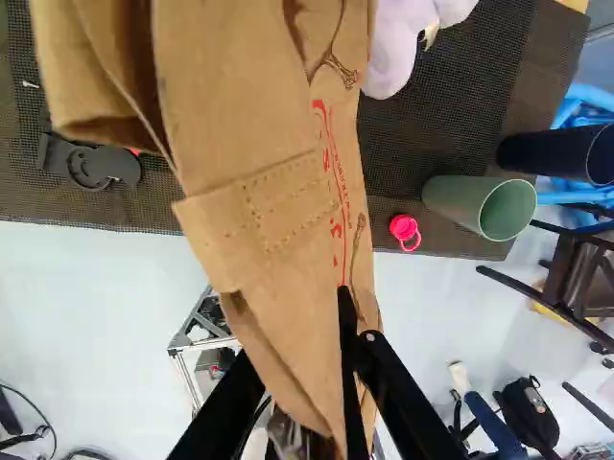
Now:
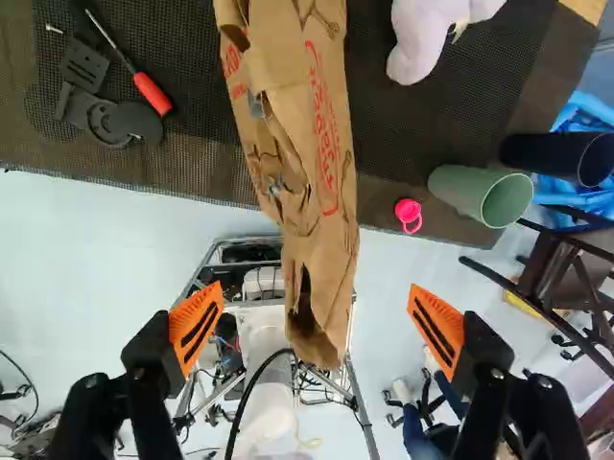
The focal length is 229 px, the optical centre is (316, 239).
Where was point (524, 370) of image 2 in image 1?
[564, 383]
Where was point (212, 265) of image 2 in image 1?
[213, 296]
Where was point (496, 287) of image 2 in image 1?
[521, 296]
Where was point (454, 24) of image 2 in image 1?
[423, 31]
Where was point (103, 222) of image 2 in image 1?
[110, 260]
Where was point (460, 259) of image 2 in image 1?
[478, 268]
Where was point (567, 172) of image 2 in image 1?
[574, 170]
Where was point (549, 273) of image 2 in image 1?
[576, 278]
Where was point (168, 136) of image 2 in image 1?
[147, 176]
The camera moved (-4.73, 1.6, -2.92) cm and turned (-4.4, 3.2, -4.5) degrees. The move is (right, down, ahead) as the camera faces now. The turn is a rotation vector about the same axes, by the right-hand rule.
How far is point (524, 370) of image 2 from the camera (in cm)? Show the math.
Match in image 1: (564, 383)
Lens distortion: too large to triangulate
Depth ≈ 215.0 cm
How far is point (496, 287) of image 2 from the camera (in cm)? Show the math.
Match in image 1: (521, 296)
Lens distortion: small
Without the rotation = (521, 296) rotated by (4.4, -3.2, 4.5) degrees = (492, 290)
Shift in x = 492 - 496 = -4 px, too small to triangulate
Depth ≈ 162.7 cm
